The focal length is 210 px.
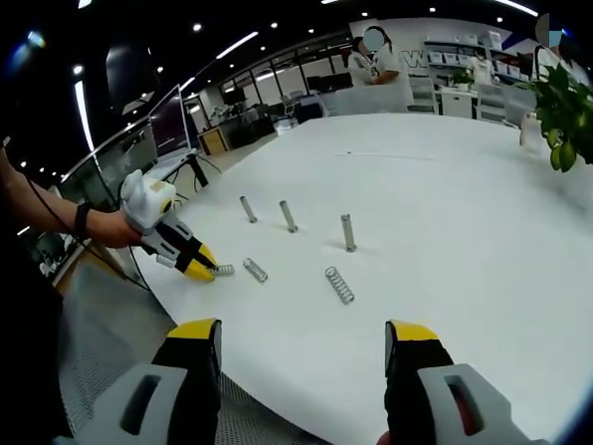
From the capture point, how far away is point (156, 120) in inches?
25.28

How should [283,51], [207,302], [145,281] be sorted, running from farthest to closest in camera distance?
[283,51] > [145,281] > [207,302]

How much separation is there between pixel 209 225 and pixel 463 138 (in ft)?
2.646

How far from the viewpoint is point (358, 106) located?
3.783 ft

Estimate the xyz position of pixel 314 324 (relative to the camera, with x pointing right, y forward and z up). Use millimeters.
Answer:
(20, 212, -111)

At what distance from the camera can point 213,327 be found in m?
0.092

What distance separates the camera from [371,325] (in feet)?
0.627

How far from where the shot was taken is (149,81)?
10.745 ft

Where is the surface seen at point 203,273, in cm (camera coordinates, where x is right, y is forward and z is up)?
(-14.5, 29.8, -7.7)

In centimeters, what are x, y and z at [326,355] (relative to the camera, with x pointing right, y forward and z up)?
(3.0, 17.9, -13.3)

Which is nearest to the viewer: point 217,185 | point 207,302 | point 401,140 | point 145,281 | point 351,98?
point 207,302

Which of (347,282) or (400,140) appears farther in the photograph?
(400,140)

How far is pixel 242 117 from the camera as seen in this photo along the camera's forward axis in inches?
187.97

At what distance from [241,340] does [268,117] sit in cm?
556.3

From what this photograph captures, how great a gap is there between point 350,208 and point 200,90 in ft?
21.438

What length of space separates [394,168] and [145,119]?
672.7cm

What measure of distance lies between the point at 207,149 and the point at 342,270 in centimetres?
566.3

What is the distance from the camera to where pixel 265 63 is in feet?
15.241

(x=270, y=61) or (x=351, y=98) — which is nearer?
(x=351, y=98)

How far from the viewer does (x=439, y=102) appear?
1936 millimetres

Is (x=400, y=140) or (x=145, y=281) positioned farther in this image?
(x=400, y=140)

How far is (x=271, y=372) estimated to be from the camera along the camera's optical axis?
0.581 feet

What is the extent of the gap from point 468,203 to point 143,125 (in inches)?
272.26
